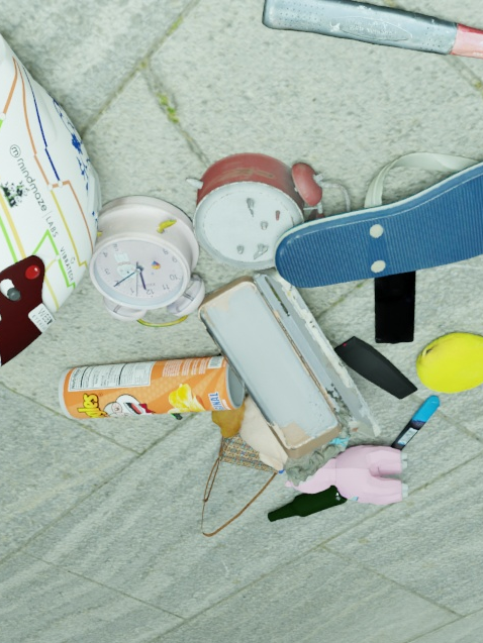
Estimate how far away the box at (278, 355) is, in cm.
100.5
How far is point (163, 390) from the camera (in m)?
1.060
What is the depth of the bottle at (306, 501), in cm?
130.8
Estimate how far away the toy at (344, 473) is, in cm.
120.0
